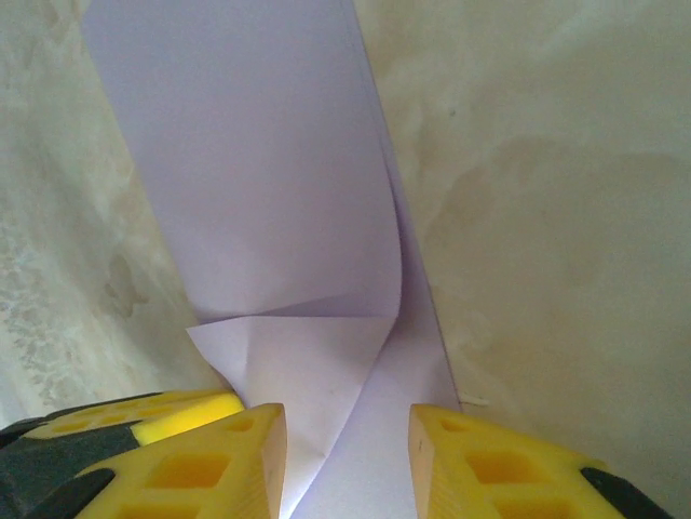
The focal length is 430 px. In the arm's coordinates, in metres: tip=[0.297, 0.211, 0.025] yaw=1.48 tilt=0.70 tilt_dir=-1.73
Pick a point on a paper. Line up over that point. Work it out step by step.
Paper: pixel (245, 103)
Spot straight below the gripper: (390, 387)
Offset right in the picture ≈ -0.046 m
Offset up in the picture ≈ 0.064 m
Picture right, in the arm's axes = (cos(yaw), sin(yaw)) = (cos(1.48), sin(1.48)) = (0.091, 0.996)
Picture up, in the arm's axes = (-sin(yaw), cos(yaw)) = (-0.996, 0.091)
Move = offset right * picture right + offset up * picture up = -0.046 * (0.091, 0.996) + 0.064 * (-0.996, 0.091) = (-0.068, -0.040) m
Goal = tip + move = (0.297, 0.211) + (-0.068, -0.040) = (0.229, 0.171) m
Length of the move = sqrt((-0.068)^2 + (-0.040)^2) = 0.079 m
Lined up before the move (within 0.02 m)? 0.079 >= 0.02, so no
